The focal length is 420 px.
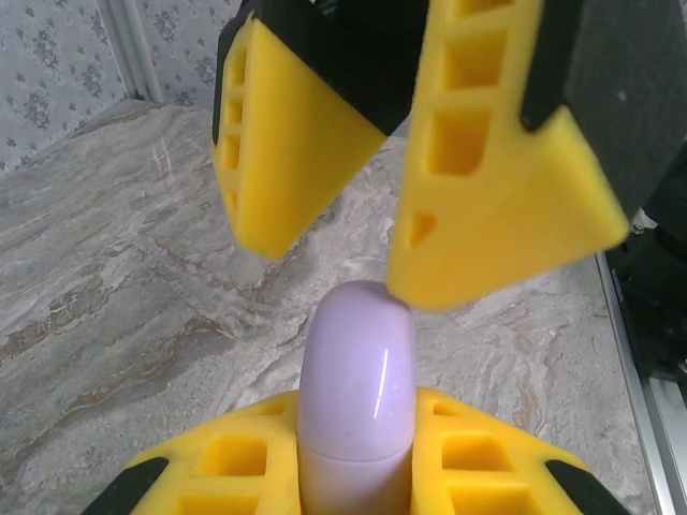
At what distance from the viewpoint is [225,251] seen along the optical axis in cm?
43.5

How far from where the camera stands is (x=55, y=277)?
15.94 inches

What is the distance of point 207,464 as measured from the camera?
2.61 inches

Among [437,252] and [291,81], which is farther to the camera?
[291,81]

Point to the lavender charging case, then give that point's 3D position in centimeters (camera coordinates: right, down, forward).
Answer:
[356, 376], at (0.2, 1.8, 6.5)

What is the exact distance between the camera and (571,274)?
0.421 meters

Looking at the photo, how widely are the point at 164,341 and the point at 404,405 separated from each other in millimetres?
333

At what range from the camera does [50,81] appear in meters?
0.595

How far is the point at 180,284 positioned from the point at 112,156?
278mm

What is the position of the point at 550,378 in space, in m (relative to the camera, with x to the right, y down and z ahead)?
(0.169, 0.097, 0.338)

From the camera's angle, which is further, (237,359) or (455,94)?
(237,359)

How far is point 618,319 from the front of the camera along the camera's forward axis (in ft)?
1.250

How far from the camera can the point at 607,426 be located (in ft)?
1.015

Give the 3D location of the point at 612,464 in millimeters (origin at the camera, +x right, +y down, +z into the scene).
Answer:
(189, 144, 290)

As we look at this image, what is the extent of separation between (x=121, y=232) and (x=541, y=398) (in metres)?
0.437

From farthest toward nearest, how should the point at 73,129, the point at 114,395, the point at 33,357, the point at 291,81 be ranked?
the point at 73,129
the point at 33,357
the point at 114,395
the point at 291,81

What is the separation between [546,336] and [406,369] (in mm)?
348

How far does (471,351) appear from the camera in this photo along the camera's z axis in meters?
0.355
